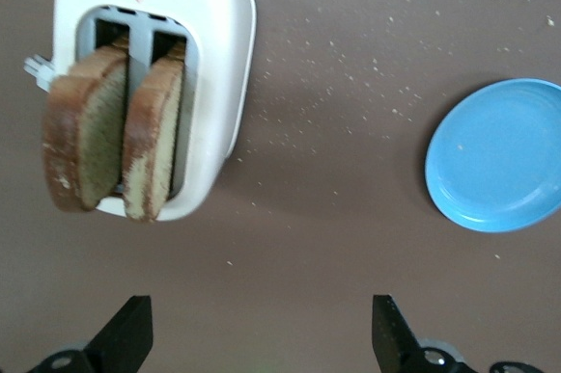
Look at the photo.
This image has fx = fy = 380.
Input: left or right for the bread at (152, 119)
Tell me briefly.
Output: Left, that's it.
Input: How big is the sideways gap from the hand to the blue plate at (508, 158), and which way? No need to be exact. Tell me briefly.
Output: 29 centimetres right to line up with the blue plate.
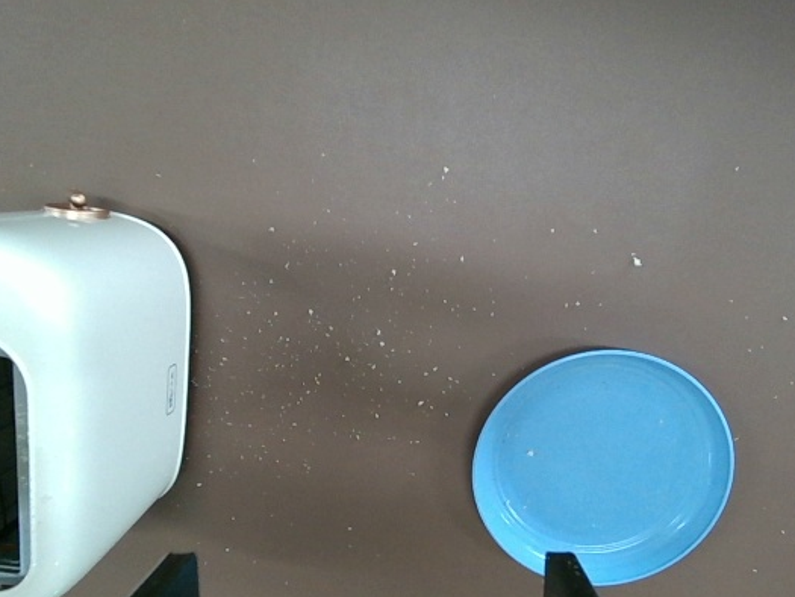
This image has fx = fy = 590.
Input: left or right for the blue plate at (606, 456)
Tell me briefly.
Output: Right, that's it.
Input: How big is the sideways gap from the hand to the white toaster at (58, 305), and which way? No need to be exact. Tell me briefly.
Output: 17 centimetres left to line up with the white toaster.
